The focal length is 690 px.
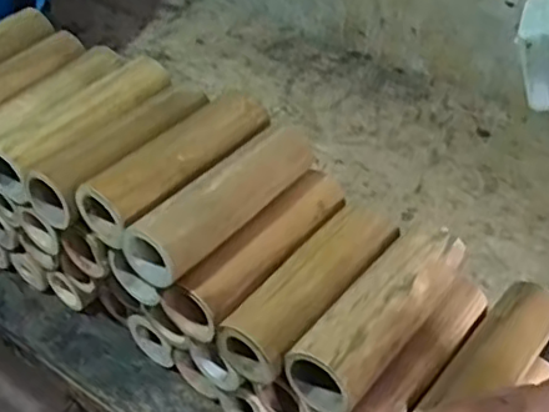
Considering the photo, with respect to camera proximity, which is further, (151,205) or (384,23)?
(384,23)

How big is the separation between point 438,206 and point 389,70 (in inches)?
12.07

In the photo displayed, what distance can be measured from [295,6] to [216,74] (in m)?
0.22

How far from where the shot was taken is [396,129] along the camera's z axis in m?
0.93

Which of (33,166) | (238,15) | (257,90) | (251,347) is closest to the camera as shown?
(251,347)

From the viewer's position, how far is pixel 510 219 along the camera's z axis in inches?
32.06

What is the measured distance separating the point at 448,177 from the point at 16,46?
52.0 cm

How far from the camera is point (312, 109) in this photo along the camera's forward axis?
954 mm

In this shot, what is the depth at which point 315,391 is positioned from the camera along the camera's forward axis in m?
0.49

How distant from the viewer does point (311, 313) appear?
0.51m

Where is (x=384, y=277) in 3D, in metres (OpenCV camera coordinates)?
(0.082, 0.054, 0.522)

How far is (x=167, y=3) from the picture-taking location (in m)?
1.18

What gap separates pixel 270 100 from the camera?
95.9cm

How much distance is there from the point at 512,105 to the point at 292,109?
306mm

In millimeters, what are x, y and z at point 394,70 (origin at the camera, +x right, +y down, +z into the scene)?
(181, -204, 1055)

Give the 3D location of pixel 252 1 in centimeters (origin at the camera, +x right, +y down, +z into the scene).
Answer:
(-3.7, -34.5, 117.3)

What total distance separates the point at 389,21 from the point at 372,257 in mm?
581

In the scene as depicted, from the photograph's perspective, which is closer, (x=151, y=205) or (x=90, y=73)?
(x=151, y=205)

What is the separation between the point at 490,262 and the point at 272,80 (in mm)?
416

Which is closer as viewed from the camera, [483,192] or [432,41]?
[483,192]

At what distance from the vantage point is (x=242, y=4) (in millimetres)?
1205

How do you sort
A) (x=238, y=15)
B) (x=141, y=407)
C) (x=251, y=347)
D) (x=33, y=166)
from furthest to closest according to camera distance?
(x=238, y=15)
(x=141, y=407)
(x=33, y=166)
(x=251, y=347)

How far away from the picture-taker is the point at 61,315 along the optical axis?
0.69 m
